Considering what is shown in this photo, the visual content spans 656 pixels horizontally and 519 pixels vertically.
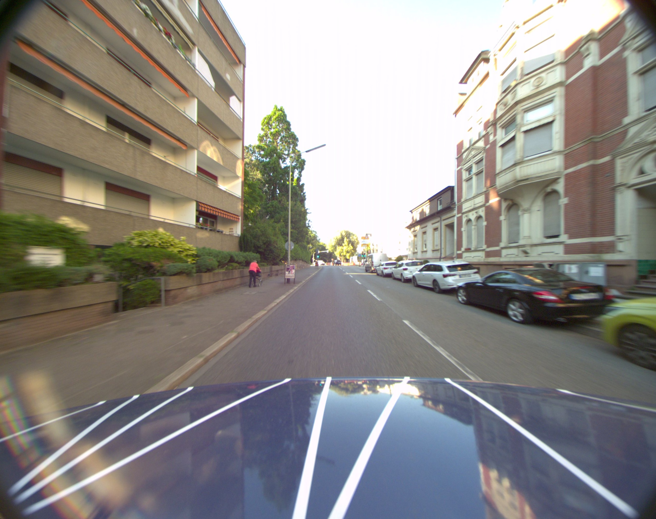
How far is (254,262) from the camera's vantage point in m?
14.7

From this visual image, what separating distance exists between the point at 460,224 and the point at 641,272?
34.9ft

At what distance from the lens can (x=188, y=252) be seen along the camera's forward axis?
8.79m

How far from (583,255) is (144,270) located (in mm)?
15549

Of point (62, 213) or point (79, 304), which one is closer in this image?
point (79, 304)

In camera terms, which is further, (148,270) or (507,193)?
(507,193)

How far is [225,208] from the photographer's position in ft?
47.9

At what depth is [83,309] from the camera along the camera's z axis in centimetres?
461

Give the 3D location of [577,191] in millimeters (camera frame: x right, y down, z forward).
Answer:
(9872, -2796, 9153)

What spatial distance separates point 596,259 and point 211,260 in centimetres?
1512

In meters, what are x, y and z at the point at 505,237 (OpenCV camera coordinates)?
(10.01, -1.40, 13.09)

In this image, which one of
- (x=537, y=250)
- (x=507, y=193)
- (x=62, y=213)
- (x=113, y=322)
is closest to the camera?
(x=113, y=322)

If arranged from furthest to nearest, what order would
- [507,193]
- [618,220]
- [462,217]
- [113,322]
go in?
[462,217] → [507,193] → [618,220] → [113,322]

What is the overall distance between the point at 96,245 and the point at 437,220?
23349 mm

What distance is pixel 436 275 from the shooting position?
11.0 m

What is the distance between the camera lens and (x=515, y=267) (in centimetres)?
1222

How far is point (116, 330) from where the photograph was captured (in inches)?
203

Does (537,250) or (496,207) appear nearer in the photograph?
(537,250)

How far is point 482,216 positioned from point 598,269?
8.27 meters

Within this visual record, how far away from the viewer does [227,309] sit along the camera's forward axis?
7661 millimetres

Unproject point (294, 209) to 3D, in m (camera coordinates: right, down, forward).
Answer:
(-5.09, -7.60, 33.53)

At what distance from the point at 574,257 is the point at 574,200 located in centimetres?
231

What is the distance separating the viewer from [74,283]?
4417mm
